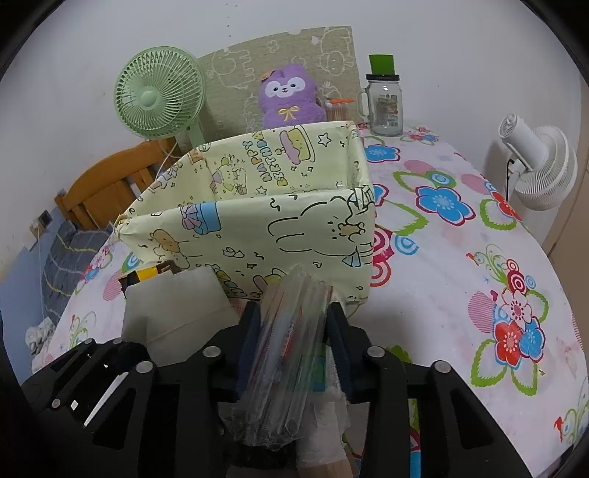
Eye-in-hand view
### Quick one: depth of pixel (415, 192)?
Close to 25.3 centimeters.

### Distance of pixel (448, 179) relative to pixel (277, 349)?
About 32.4 centimeters apart.

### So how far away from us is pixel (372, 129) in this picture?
Pixel (372, 129) sits about 41.9 centimeters away.

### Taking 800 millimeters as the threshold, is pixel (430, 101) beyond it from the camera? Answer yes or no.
No

